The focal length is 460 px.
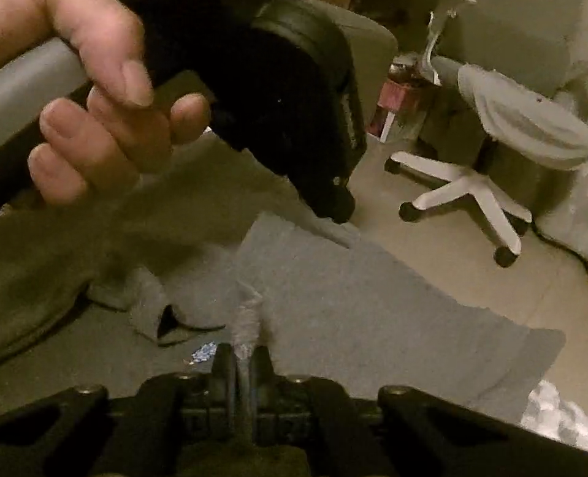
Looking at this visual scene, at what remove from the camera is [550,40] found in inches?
48.70

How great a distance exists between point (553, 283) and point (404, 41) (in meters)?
1.078

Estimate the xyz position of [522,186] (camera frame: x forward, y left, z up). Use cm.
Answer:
(151.1, -83.9, 19.0)

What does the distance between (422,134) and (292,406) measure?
6.321 feet

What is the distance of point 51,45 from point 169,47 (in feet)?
0.161

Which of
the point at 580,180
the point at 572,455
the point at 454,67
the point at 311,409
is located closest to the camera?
the point at 572,455

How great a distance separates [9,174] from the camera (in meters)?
0.135

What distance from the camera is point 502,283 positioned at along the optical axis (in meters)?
1.177

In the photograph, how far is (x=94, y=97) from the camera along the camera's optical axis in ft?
0.473

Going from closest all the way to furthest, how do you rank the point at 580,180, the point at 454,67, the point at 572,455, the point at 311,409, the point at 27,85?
the point at 572,455 → the point at 311,409 → the point at 27,85 → the point at 454,67 → the point at 580,180

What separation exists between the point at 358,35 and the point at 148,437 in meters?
0.575

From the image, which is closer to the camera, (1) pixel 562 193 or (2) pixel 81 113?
(2) pixel 81 113

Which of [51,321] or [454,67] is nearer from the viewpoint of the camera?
[51,321]

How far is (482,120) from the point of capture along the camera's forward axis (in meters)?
1.047

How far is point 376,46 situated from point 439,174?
2.969ft

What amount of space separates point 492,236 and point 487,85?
52.1 centimetres

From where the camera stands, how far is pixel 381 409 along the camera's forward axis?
3.64 inches

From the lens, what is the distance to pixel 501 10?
123.5 centimetres

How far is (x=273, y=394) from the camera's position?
0.336 ft

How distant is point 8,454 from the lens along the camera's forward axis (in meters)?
0.058

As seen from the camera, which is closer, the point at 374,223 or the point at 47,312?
the point at 47,312

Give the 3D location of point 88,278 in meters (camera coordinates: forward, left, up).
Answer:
(0.209, 0.101, -0.020)

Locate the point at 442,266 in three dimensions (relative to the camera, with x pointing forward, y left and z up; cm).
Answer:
(115.4, -39.1, -7.0)
